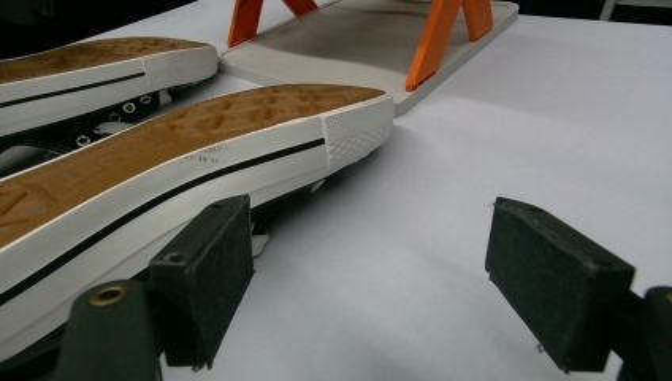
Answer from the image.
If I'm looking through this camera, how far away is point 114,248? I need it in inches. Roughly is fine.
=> Around 5 in.
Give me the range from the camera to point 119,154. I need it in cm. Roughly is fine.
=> Around 15 cm.
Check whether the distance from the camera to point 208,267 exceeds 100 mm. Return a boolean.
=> False
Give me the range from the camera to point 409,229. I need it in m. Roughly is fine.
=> Around 0.18 m.
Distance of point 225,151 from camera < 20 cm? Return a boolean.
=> True
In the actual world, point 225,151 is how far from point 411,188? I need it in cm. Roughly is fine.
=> Around 11 cm.
